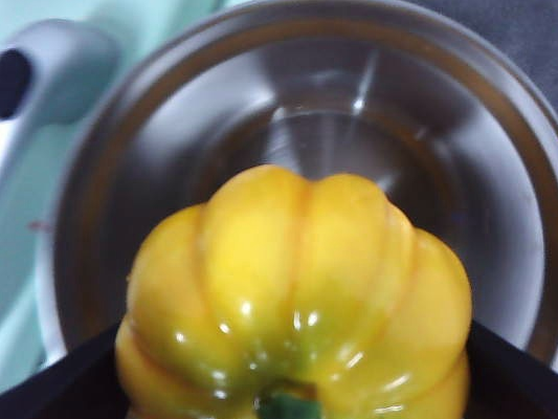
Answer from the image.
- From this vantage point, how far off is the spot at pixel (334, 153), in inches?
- Close to 8.5 in.
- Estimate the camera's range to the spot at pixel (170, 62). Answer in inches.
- Somewhere near 5.9 in.
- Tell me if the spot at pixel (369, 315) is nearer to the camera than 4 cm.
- No
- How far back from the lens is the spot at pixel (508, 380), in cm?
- 8.8 cm, roughly.
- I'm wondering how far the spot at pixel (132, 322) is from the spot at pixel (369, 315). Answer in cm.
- Close to 4.6 cm.
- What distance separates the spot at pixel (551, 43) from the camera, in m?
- Estimated at 0.246 m.
